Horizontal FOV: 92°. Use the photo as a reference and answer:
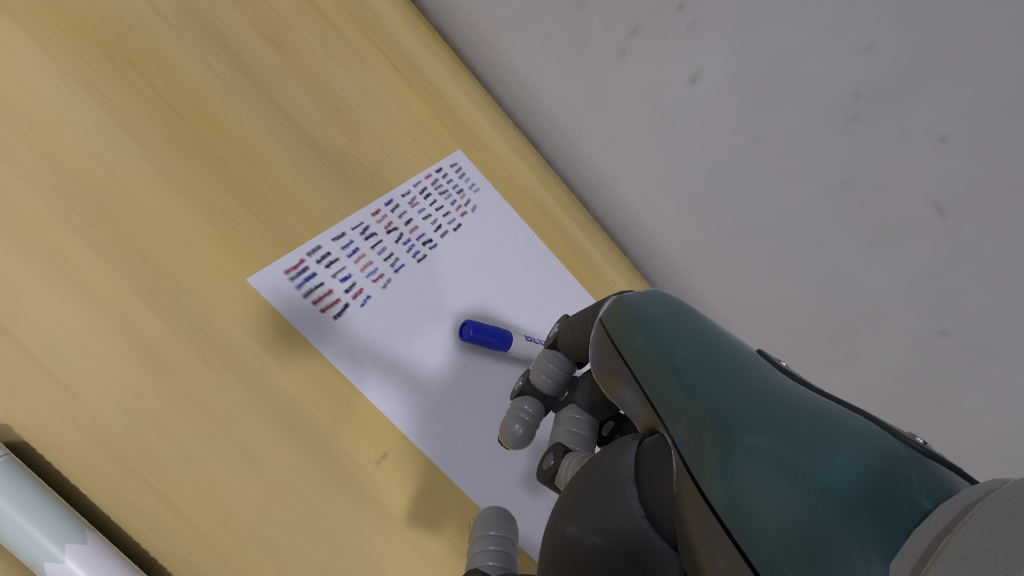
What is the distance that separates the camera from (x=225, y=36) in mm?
285

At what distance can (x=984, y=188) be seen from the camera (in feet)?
1.152

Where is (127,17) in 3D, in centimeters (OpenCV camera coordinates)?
(-19.4, -13.7, 24.9)

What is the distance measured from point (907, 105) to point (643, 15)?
0.198 m

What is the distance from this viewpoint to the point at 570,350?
0.171 m

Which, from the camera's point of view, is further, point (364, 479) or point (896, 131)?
point (896, 131)

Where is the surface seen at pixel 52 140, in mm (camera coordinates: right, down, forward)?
(-185, -60, 199)

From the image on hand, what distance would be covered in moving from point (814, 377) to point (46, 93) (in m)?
0.576

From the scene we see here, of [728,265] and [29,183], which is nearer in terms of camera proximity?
[29,183]

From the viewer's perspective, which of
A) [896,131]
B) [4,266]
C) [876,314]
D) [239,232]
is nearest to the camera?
[4,266]

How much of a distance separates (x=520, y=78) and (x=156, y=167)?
1.024ft

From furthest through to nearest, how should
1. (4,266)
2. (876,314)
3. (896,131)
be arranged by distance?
(876,314) → (896,131) → (4,266)

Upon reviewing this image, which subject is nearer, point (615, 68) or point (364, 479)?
point (364, 479)

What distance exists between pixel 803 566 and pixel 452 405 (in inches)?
8.45

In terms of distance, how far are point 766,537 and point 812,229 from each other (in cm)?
41.2

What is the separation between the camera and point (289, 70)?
1.003 feet

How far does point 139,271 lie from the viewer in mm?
196

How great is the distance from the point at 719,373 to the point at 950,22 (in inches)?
14.95

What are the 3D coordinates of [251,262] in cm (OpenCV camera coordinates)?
(-12.1, -1.2, 22.9)

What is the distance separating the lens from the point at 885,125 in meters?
0.357

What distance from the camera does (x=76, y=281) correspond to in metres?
0.181

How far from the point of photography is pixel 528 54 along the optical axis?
0.434m

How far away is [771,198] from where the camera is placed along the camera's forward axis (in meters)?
0.411
